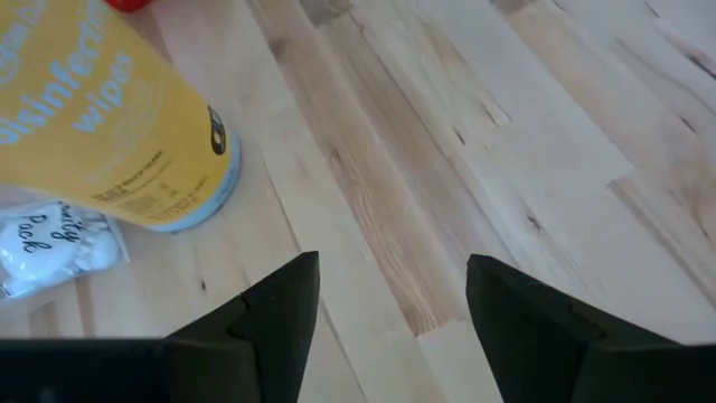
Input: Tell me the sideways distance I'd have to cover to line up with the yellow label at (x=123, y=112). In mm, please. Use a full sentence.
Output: In the left-right direction, the yellow label at (x=123, y=112) is displaced from the claw by 128 mm left.
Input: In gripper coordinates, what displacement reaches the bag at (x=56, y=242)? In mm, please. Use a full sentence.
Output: In the tool frame, the offset from the fingertips to the bag at (x=56, y=242) is 233 mm left, 65 mm down and 142 mm forward.
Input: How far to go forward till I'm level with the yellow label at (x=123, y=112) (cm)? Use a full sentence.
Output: Only counting the approach direction, the yellow label at (x=123, y=112) is forward of the fingertip plane by 8.8 cm.
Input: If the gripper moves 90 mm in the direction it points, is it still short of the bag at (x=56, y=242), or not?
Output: yes
